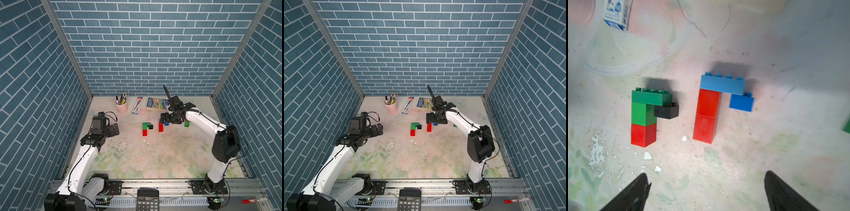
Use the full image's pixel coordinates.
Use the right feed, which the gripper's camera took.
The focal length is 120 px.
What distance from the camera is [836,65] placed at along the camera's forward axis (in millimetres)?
174

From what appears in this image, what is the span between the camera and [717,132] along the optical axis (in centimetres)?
21.8

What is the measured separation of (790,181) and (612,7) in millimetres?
429

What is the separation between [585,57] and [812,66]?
18.35 inches

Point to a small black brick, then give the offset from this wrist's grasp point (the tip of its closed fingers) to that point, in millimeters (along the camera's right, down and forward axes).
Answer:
(665, 112), offset (-73, -42, 111)

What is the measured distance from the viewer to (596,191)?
302 mm

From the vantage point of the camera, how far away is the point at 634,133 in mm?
221

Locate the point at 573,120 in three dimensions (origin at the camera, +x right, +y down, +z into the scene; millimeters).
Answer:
(-373, 39, 307)

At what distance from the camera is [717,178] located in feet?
0.734

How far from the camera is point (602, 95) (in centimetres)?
27.6

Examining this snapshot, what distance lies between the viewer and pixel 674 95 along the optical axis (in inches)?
9.16

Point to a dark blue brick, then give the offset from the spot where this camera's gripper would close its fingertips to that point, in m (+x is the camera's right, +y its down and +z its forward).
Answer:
(741, 103), offset (0.050, -0.056, 0.079)

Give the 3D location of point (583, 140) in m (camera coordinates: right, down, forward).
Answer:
(-0.338, 0.087, 0.302)

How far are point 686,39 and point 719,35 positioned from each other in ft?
0.196

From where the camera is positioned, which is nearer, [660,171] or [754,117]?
[754,117]

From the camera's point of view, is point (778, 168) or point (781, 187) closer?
point (781, 187)

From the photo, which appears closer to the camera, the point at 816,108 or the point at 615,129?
the point at 816,108

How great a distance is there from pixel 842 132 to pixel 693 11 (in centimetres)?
29.0

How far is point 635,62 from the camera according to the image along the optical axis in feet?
0.815
